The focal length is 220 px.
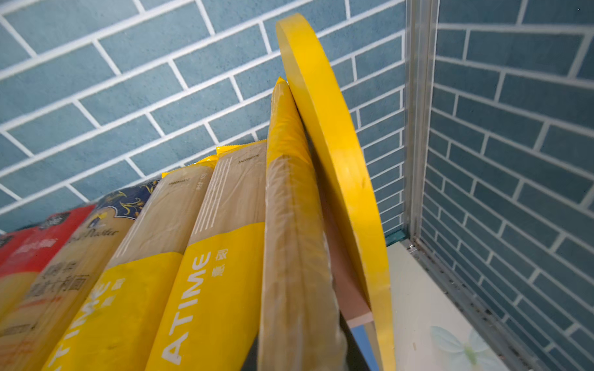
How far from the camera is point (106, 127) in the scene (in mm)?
306

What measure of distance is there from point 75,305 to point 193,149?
8.99 inches

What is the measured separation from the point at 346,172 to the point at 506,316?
577mm

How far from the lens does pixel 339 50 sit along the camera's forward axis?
1.138 feet

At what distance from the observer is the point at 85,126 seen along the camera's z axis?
299 mm

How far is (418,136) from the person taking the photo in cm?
44.5

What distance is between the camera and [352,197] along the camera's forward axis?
88 mm

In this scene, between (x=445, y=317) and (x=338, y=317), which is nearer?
(x=338, y=317)

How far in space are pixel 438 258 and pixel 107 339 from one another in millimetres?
651

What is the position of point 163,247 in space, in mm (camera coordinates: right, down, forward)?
(-116, 52, 193)

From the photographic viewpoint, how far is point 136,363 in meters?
0.128

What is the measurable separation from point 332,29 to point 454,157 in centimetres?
29.5

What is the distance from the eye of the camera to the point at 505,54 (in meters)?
0.270

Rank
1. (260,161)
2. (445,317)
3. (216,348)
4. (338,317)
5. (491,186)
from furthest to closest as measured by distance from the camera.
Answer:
(445,317), (491,186), (260,161), (216,348), (338,317)

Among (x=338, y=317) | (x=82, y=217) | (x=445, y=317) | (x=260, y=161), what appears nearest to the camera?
(x=338, y=317)

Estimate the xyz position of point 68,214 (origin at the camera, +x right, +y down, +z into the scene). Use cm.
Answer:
(-30.1, 3.7, 29.5)

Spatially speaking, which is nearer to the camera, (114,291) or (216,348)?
(216,348)

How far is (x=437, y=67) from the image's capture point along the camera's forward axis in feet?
1.198

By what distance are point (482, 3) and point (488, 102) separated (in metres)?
0.113

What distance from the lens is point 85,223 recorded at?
0.262 metres

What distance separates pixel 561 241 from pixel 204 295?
45.3 cm

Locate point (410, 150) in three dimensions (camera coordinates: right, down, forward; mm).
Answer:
(251, -71, 482)
